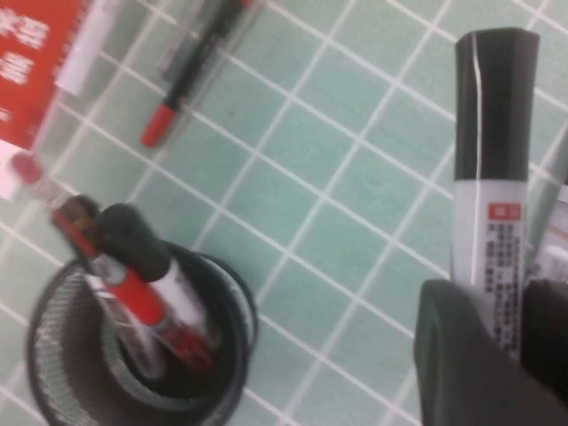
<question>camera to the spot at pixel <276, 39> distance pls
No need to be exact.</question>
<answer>13 inches.</answer>
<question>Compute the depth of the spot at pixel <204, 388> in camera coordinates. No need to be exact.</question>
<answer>10 inches from the camera.</answer>
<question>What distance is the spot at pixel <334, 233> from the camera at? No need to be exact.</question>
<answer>The spot at pixel <334, 233> sits about 12 inches away.</answer>
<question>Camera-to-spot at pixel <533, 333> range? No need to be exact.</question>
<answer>Maybe 4 inches.</answer>
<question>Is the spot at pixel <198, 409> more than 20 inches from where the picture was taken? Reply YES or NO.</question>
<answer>NO.</answer>
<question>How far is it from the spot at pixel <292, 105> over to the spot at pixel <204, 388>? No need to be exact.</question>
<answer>About 7 inches, straight-line.</answer>
